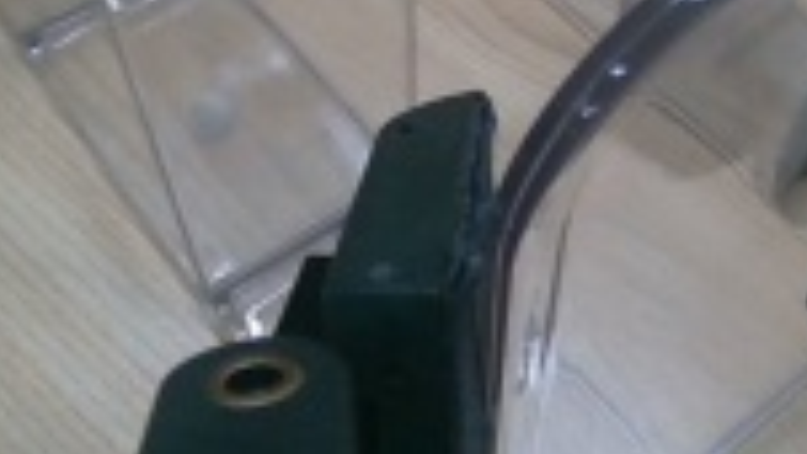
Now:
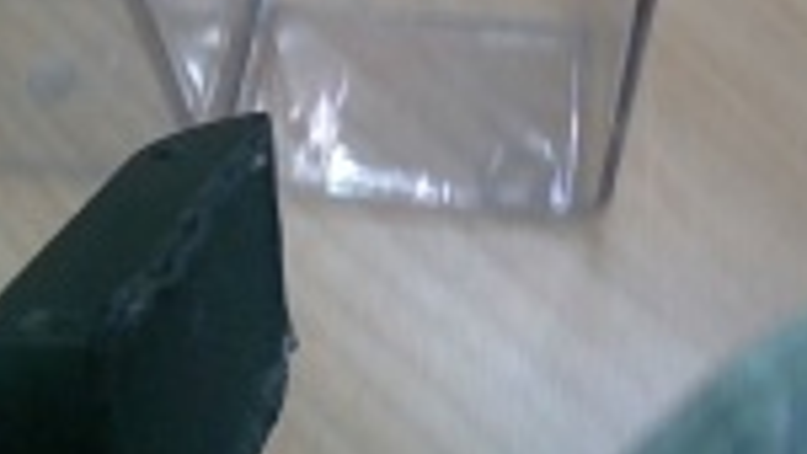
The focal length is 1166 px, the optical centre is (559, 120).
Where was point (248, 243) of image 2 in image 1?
on the gripper
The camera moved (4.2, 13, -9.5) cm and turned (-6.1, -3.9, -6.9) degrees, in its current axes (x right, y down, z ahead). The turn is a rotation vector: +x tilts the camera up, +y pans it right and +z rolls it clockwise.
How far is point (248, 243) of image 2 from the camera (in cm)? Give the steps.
In image 1: it moves with the camera, so can't triangulate
Depth ≈ 8.9 cm
